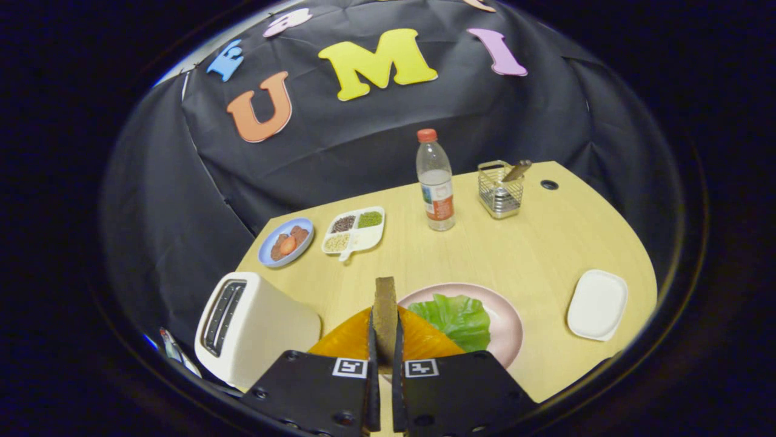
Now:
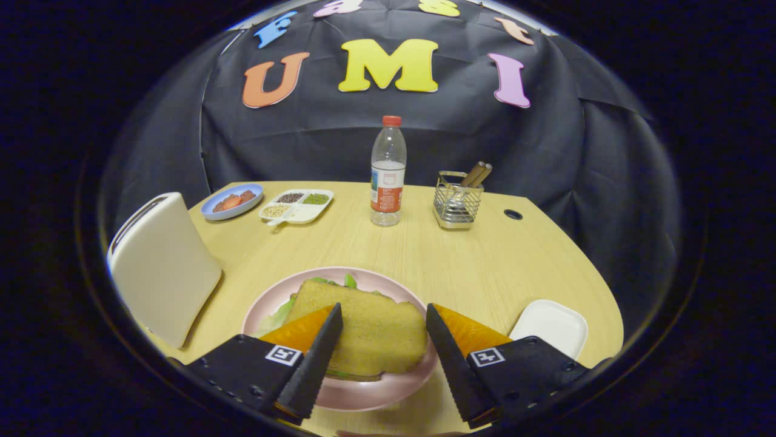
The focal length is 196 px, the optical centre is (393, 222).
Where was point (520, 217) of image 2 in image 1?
[555, 186]
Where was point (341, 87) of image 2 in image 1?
[341, 97]
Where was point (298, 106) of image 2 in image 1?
[305, 127]
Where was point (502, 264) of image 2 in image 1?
[553, 244]
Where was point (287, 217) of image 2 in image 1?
[352, 246]
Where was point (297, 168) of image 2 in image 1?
[330, 187]
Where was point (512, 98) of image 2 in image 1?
[509, 68]
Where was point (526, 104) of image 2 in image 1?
[524, 72]
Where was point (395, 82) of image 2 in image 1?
[394, 79]
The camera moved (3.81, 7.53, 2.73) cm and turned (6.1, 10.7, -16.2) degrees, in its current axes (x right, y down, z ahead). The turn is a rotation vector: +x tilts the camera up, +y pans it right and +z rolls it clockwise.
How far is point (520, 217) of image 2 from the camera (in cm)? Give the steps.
Match in image 1: (555, 186)
Lens distortion: too large to triangulate
Depth ≈ 45.3 cm
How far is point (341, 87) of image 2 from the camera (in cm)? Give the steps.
Match in image 1: (341, 97)
Lens distortion: too large to triangulate
Depth ≈ 51.6 cm
